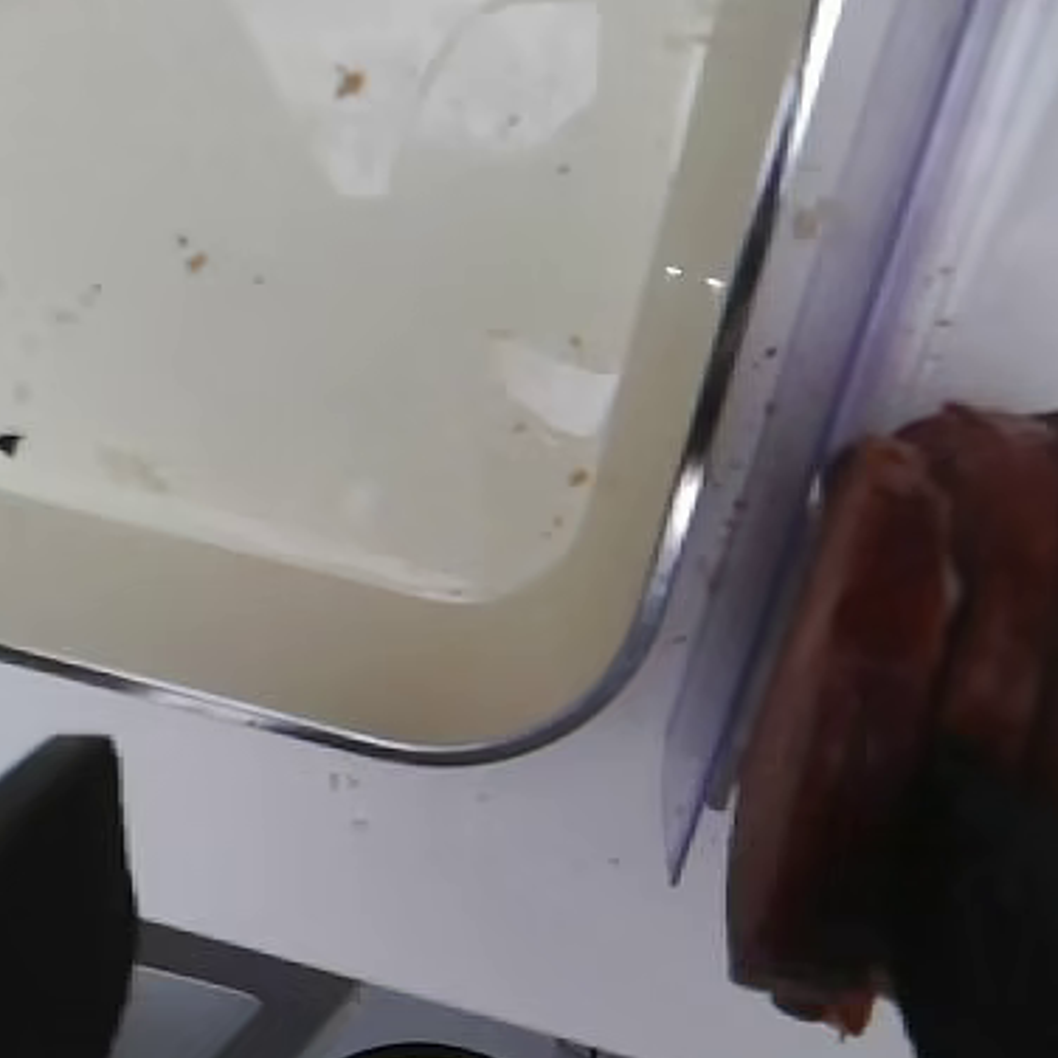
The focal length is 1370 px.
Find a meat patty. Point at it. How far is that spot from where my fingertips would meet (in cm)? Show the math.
Where the fingertips would meet: pixel (512, 846), depth ≈ 11.9 cm
Meat patty: pixel (848, 704), depth ≈ 11.8 cm
Forward = object depth - fingertip depth = 11.8 - 11.9 = -0.1 cm
Right of the fingertips ≈ 2.9 cm
Down from the fingertips ≈ -1.3 cm
Distance = sqrt(forward^2 + right^2 + down^2) = sqrt((-0.1)^2 + 2.9^2 + (-1.3)^2) = 3.2 cm
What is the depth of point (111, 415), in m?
0.19
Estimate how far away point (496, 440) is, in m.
0.18
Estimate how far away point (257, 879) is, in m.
0.21
